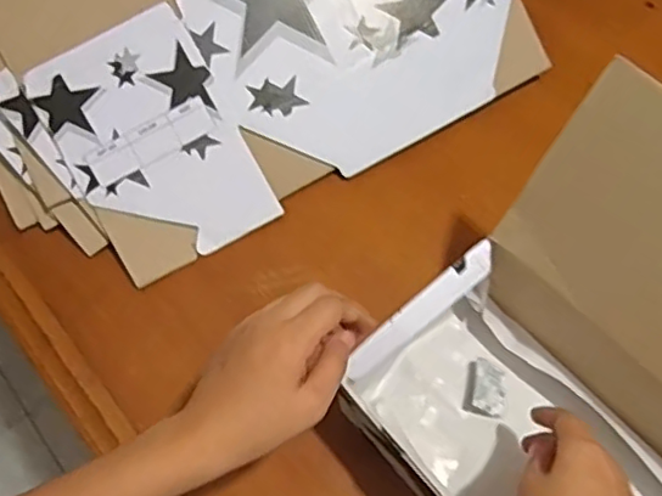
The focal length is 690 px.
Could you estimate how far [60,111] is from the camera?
0.575 metres

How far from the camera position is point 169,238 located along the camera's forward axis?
23.20 inches

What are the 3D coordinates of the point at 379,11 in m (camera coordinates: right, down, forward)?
(0.042, -0.206, 0.602)

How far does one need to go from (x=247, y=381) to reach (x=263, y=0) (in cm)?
35.3

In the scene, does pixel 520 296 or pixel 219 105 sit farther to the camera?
pixel 219 105

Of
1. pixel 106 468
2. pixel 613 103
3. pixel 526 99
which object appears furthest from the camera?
pixel 526 99

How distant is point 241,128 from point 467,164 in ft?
0.654

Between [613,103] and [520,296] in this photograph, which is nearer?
[613,103]

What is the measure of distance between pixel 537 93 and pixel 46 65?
0.425 meters

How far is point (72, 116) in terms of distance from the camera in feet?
1.893

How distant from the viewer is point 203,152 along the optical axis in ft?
1.941

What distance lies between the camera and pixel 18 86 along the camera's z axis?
573 millimetres

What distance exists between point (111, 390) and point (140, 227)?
0.448 feet

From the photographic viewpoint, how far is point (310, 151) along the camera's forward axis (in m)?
0.608

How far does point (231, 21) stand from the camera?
23.01 inches

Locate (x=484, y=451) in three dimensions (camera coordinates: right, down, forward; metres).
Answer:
(0.113, 0.149, 0.506)

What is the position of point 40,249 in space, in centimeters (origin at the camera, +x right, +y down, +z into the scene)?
(-25.3, 0.2, 60.4)

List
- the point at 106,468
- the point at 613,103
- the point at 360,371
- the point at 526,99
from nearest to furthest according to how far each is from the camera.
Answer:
the point at 106,468 < the point at 613,103 < the point at 360,371 < the point at 526,99

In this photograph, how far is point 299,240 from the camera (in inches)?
23.49

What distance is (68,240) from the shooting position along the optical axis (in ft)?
1.973

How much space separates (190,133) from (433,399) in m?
0.298

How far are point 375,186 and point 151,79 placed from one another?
0.694 feet
